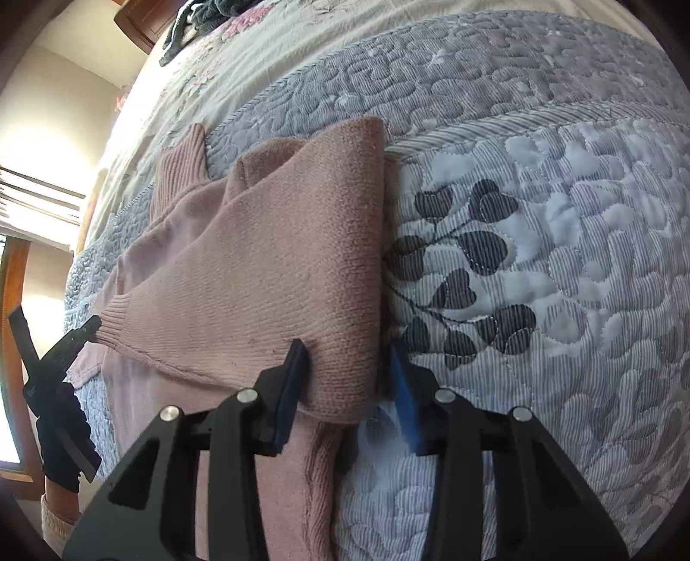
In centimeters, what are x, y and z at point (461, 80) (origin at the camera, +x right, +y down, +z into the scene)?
(7.6, -13.3, 12.3)

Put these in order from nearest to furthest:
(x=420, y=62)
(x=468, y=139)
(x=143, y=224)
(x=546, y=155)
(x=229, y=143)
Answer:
1. (x=546, y=155)
2. (x=468, y=139)
3. (x=420, y=62)
4. (x=229, y=143)
5. (x=143, y=224)

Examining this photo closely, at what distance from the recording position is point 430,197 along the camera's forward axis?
4.90 inches

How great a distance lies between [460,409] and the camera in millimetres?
70

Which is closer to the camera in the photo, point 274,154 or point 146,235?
point 274,154

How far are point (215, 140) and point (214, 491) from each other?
0.348 meters

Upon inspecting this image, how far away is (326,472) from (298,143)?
210 millimetres

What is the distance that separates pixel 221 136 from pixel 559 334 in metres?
0.362

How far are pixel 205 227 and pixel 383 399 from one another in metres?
0.211

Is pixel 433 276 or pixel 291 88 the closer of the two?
pixel 433 276

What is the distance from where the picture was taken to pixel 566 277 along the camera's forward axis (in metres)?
0.084

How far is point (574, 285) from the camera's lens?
0.267 feet

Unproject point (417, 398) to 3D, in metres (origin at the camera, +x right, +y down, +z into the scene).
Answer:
(0.023, 0.037, 0.078)

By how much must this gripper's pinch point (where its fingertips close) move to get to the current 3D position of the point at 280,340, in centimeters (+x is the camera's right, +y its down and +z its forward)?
(-3.6, -0.6, 0.6)

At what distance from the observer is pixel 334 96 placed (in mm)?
176

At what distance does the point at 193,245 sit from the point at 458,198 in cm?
21.5

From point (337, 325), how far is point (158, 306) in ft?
0.765

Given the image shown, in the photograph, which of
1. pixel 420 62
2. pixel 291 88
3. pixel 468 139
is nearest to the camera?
pixel 468 139

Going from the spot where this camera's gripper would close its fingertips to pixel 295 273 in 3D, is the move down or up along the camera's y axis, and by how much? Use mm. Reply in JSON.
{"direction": "up", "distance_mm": 42}

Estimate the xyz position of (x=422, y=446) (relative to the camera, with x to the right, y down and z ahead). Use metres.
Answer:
(0.022, 0.047, 0.064)

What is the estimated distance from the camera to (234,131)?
246mm

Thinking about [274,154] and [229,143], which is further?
[229,143]

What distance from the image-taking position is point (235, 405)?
0.234ft

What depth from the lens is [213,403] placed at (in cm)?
17.6

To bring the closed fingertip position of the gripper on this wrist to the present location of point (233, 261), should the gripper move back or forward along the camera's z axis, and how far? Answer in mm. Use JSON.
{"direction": "forward", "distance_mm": 42}

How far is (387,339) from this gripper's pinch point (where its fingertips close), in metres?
0.022

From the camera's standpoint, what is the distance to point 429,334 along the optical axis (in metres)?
0.113
